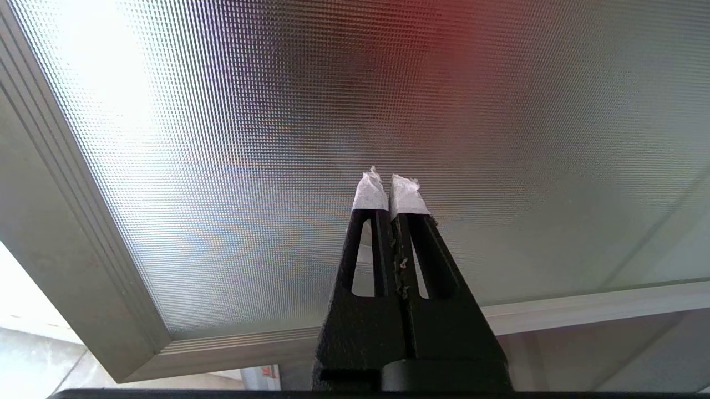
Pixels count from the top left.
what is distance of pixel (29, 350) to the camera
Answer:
Roughly 106.2 centimetres
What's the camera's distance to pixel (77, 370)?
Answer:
Roughly 103.3 centimetres
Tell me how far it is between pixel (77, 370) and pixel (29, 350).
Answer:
Roughly 17.2 centimetres
